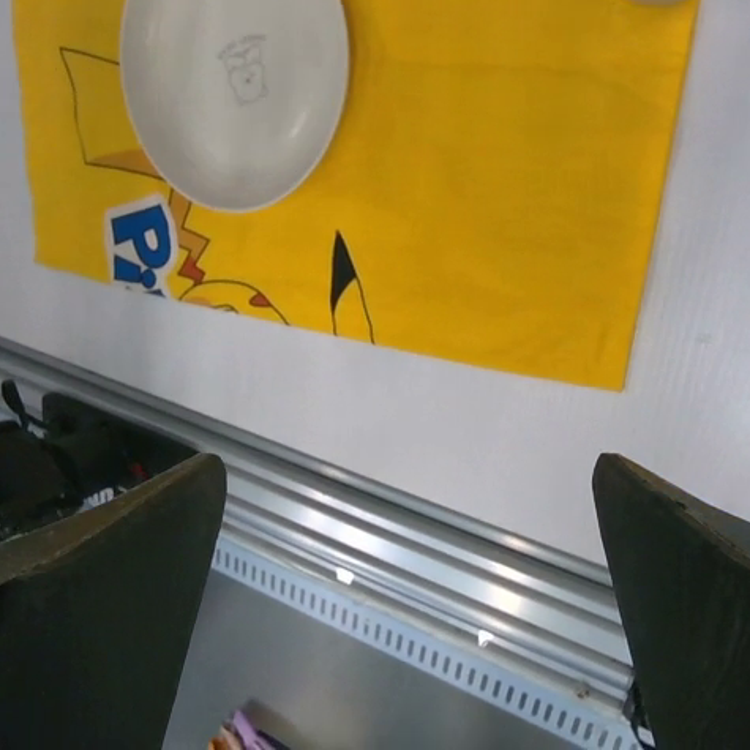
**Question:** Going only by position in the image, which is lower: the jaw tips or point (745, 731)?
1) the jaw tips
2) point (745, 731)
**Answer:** 2)

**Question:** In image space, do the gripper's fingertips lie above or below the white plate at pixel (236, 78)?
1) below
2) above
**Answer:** 1)

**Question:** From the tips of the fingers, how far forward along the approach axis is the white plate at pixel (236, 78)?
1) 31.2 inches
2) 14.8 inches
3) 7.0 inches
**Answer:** 2)

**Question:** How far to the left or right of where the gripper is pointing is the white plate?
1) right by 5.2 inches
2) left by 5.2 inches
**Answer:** 2)

